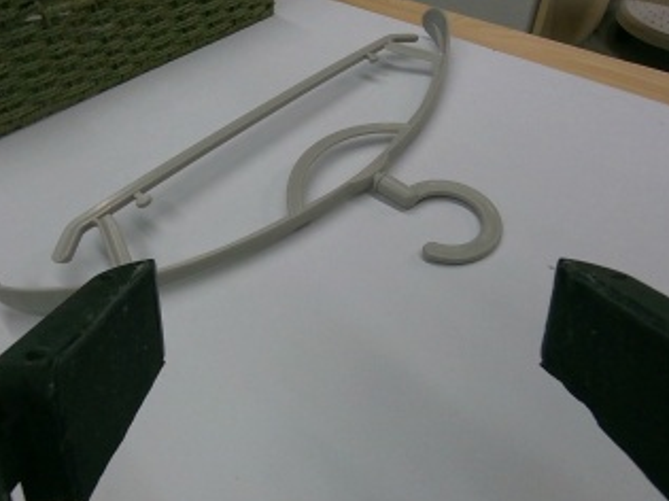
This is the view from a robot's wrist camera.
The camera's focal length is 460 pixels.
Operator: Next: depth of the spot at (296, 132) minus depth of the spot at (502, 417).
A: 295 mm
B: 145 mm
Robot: B
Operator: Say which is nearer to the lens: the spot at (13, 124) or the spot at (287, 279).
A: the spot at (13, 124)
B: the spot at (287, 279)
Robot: B
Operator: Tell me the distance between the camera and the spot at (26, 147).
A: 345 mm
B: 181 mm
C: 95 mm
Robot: A
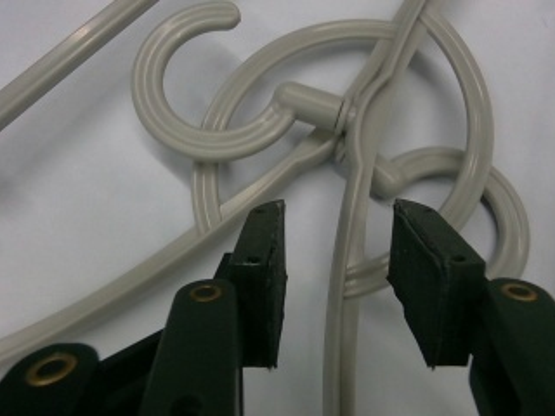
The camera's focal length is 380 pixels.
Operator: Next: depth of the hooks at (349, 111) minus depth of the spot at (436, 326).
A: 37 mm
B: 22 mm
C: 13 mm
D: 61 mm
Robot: D
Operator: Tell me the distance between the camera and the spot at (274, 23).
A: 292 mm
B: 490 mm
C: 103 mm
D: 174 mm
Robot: D
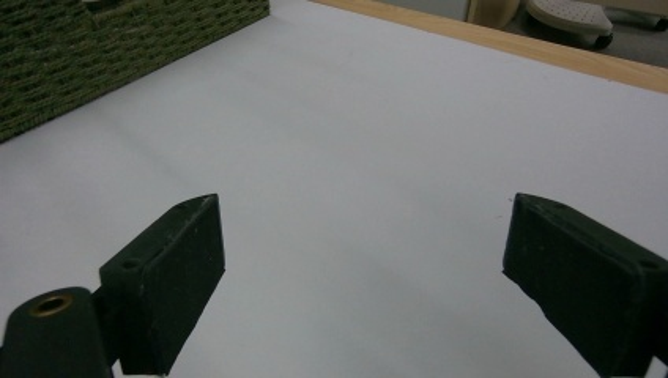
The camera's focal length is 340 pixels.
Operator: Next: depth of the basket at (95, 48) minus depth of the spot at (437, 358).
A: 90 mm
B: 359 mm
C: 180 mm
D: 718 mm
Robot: C
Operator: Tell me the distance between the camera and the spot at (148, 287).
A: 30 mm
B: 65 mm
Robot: B
